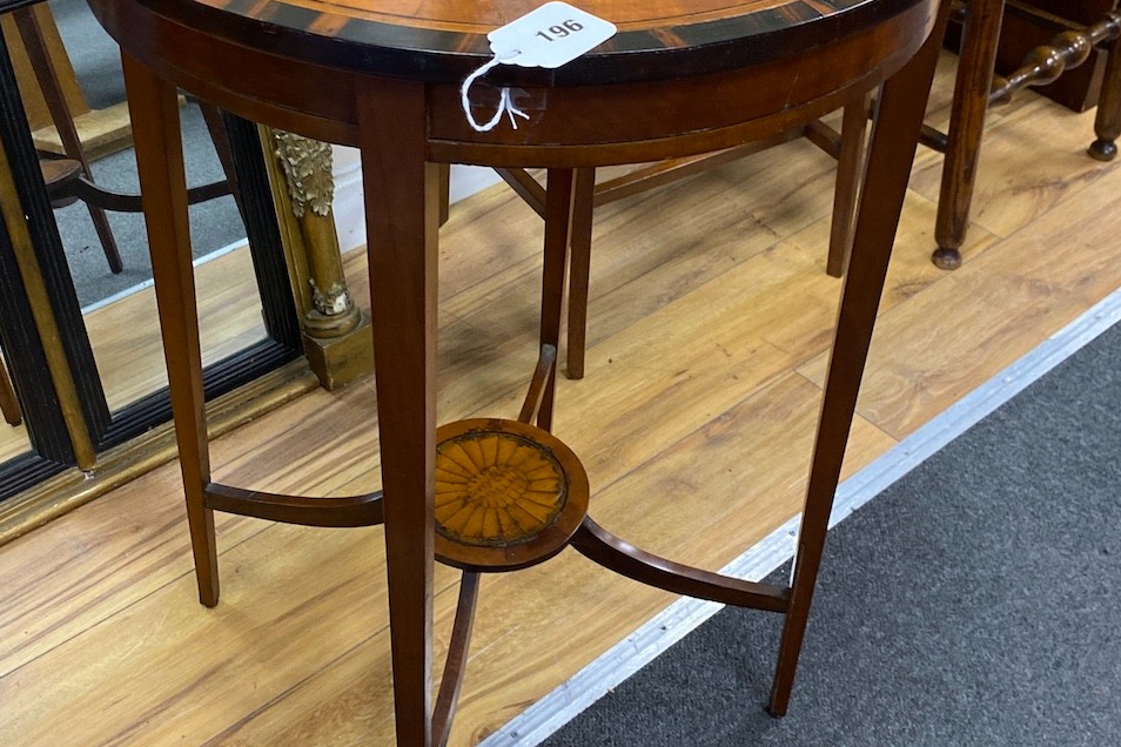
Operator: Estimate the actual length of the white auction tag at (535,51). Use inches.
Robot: 4 in
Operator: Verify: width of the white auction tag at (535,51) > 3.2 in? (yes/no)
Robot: no
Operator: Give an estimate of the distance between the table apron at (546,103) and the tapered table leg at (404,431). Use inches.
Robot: 11 in
